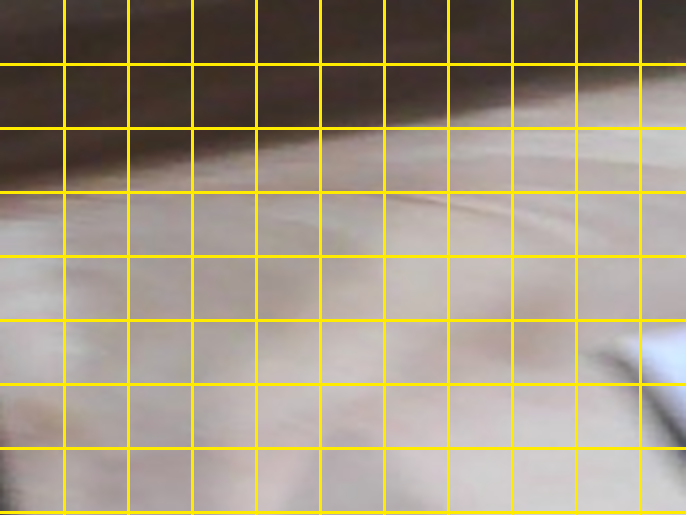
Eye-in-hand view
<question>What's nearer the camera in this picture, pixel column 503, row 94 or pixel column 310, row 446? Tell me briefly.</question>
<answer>That's pixel column 310, row 446.</answer>
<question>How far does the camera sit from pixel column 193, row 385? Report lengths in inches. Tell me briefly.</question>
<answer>It's roughly 11.0 inches from the lens.</answer>
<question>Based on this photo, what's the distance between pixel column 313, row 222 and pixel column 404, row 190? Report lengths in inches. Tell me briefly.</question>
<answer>1.0 inches or so.</answer>
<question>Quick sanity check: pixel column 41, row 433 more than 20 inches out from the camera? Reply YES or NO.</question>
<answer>NO.</answer>
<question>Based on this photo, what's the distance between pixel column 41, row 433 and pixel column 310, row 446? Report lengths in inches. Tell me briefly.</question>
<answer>The distance is about 2.2 inches.</answer>
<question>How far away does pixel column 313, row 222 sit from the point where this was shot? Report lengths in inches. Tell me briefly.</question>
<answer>It's about 12.6 inches away.</answer>
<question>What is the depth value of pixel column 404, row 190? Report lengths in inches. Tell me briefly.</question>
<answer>That's 13.0 inches.</answer>
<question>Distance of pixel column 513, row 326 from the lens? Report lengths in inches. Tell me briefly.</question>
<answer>Around 11.9 inches.</answer>
